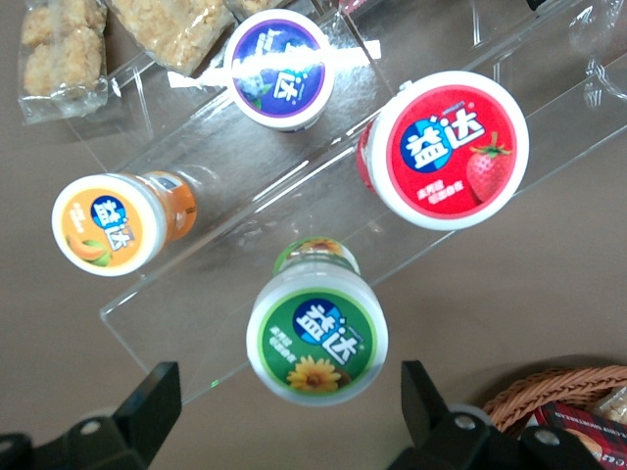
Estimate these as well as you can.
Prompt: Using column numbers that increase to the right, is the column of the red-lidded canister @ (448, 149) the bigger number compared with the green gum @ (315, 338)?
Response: Yes.

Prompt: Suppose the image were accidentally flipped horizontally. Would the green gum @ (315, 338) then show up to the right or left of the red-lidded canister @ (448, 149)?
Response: Right.

